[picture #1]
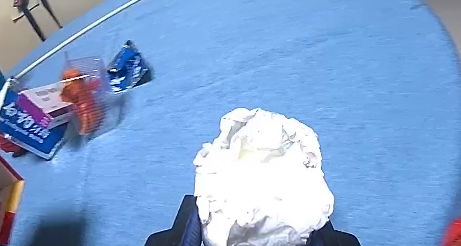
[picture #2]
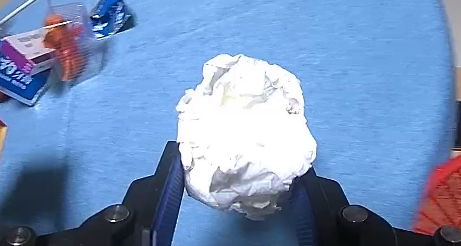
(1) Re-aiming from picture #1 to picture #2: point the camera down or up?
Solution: down
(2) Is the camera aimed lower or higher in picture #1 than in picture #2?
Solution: higher
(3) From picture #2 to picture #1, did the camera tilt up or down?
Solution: up
